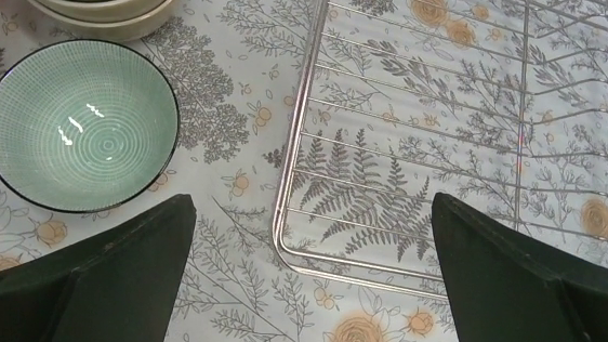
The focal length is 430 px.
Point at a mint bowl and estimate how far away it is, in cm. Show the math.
Position in the image: (81, 123)
Opposite edges: (81, 40), (81, 211)
Size in the image = 211 - 40 = 171 px
True size: about 11.0 cm
Depth = focal length * true size / size in the image = 430 * 11.0 / 171 = 27.7 cm
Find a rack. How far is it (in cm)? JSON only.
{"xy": [545, 86], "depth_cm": 42.7}
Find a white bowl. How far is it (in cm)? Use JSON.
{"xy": [129, 7], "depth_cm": 26.3}
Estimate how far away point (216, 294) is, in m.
0.310
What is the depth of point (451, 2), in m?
0.424
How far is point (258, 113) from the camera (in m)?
0.350
